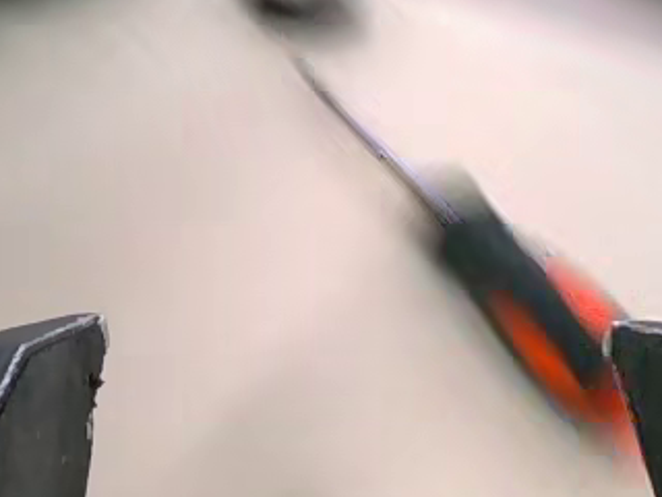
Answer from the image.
[request] Estimate, in the real 3D scene, the distance from the surface at column 363, row 32 to the surface at column 485, row 444.
[A] 12.6 centimetres [B] 21.9 centimetres
[reply] B
[request] How far is the surface at column 232, row 48 beyond the surface at column 565, row 278 as seen from the camera?
[A] 5.8 centimetres [B] 10.1 centimetres
[reply] B
[request] What is the distance between the camera and the surface at column 485, row 444?
[A] 18.4 centimetres [B] 77.8 centimetres [C] 37.8 centimetres [D] 160.0 centimetres
[reply] A
[request] From this vantage point, how far off is the surface at column 363, row 32?
[A] 35.5 centimetres [B] 117.9 centimetres [C] 19.4 centimetres [D] 64.7 centimetres
[reply] A
[request] Distance between the surface at column 232, row 48 and the surface at column 565, row 278 please
[A] 50.7 centimetres [B] 29.0 centimetres [C] 16.6 centimetres [D] 88.6 centimetres
[reply] C
[request] Tell me the distance from the viewpoint to the surface at column 654, row 396.
[A] 9.5 centimetres [B] 6.1 centimetres [C] 3.9 centimetres
[reply] A
